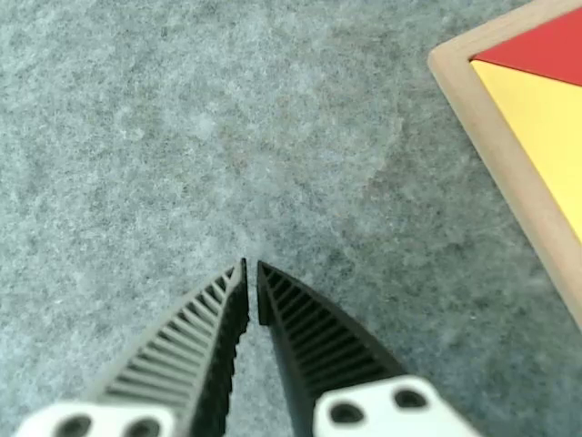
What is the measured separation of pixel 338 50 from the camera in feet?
0.51

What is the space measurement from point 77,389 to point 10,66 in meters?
0.14

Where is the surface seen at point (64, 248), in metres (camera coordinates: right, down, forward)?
(-0.087, 0.010, 0.158)

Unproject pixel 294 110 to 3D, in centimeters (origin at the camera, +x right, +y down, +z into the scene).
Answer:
(0.2, -4.1, 15.3)

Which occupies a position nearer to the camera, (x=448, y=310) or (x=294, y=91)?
(x=448, y=310)

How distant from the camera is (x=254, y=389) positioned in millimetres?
137

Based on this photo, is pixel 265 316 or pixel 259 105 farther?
pixel 259 105

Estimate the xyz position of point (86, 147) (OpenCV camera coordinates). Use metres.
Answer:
(-0.081, -0.030, 0.165)

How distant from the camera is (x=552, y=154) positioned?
5.15 inches

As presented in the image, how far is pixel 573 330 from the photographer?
125 millimetres

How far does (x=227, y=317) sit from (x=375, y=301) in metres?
0.05

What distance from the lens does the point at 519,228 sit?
132 millimetres

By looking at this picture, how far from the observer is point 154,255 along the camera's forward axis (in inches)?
5.96

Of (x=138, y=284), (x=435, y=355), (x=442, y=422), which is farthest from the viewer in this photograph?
(x=138, y=284)

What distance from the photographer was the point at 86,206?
0.525 feet

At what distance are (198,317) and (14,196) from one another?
4.43 inches

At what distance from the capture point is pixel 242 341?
13.9 centimetres

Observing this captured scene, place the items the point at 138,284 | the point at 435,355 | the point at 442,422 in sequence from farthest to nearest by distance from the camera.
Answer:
the point at 138,284
the point at 435,355
the point at 442,422

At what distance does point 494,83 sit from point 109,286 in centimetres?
15.3

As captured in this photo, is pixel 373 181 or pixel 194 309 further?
pixel 373 181

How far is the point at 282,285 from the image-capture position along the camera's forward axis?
0.12 m

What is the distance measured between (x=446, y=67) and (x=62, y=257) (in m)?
0.16

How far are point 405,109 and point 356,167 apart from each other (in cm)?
2.7
